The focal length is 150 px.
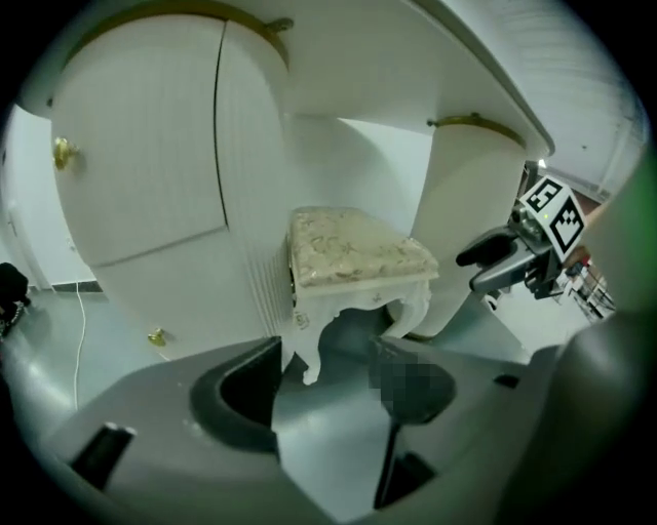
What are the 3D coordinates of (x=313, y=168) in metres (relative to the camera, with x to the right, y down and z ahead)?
(-0.060, -0.366, 0.548)

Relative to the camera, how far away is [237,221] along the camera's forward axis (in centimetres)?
16.0

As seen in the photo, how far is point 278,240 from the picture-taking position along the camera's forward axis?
0.26 meters

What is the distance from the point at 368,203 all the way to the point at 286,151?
1.353ft

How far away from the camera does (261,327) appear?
25.7 cm

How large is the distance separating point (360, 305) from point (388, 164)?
0.66 meters

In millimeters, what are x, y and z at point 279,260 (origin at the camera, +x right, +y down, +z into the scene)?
(-90, -3, 274)

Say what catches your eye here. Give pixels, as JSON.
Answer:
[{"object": "stool", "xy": [354, 251]}]

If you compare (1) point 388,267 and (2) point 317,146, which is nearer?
(1) point 388,267

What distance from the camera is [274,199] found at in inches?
8.73

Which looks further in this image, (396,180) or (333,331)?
(396,180)

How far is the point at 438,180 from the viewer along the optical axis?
34.3cm

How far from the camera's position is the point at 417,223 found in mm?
452

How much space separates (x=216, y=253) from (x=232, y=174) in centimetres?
8.7

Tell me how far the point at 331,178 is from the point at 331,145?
0.438 feet

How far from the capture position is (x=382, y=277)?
219 mm

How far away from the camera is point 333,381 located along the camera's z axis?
41.4cm
